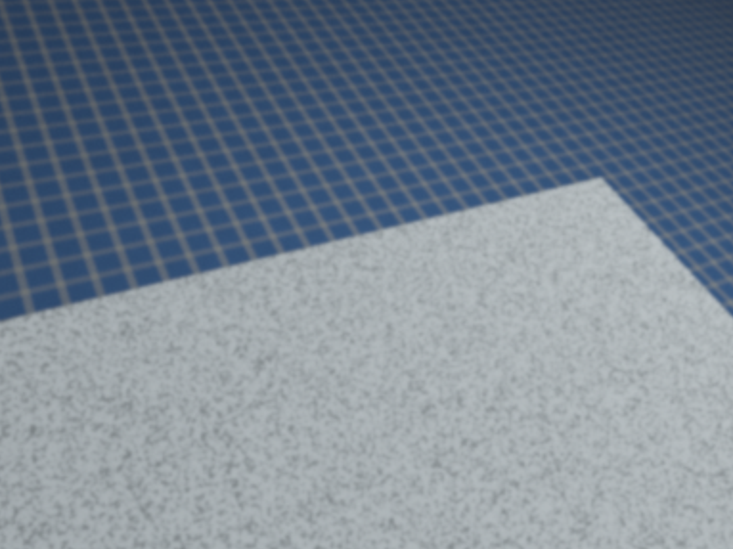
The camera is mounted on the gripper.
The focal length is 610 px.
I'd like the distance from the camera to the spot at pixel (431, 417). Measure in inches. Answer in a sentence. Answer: It's about 8.9 inches away.
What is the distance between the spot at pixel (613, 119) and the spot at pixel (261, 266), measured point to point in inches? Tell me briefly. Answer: Approximately 73.0 inches.
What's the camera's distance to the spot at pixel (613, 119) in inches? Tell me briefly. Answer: About 73.9 inches from the camera.
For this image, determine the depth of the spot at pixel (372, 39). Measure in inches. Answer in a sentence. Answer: I'd say 77.6 inches.
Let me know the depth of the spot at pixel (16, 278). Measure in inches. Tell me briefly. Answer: Around 47.2 inches.
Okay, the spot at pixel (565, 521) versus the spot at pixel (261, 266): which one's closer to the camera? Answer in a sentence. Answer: The nearer one is the spot at pixel (565, 521).
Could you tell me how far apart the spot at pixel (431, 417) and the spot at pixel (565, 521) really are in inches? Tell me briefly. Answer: About 2.4 inches.
